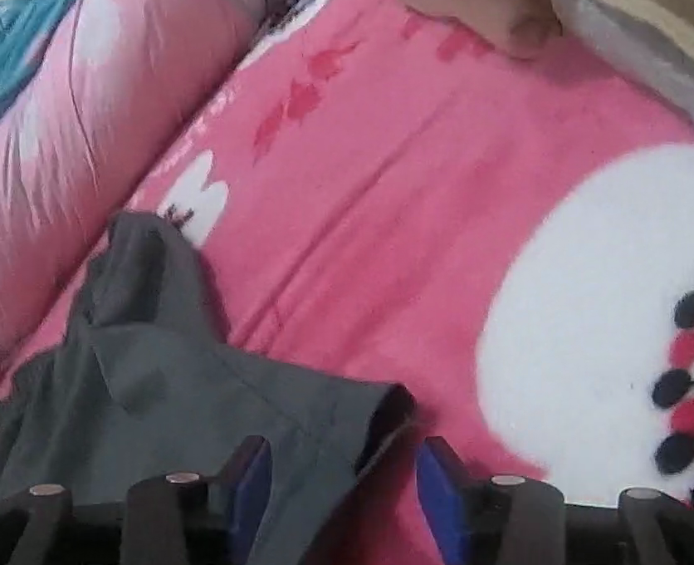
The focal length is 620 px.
Q1. What's the depth of the point at [54, 179] in this frame? Tell me briefly.
A1. About 27.6 inches from the camera.

Q2. Of the point at [472, 414] and the point at [327, 220], is the latter farther from the camera? Yes or no?
A2. yes

Q3. What depth does the camera see the point at [513, 371] at? Tell me briefly.
A3. About 7.0 inches.

Q4. Can you tell if the point at [45, 373] is closer to the camera than the point at [521, 416]? Yes or no?
A4. no

Q5. Say the depth of the point at [556, 67]. Tell me briefly.
A5. Approximately 10.2 inches.

Q6. What's the straight distance from the point at [472, 414] over to the point at [521, 416]? Tell me briefly.
A6. approx 0.7 inches

Q7. distance between the point at [45, 373] and the point at [513, 371]? Tell me briefly.
A7. Approximately 18.7 inches.

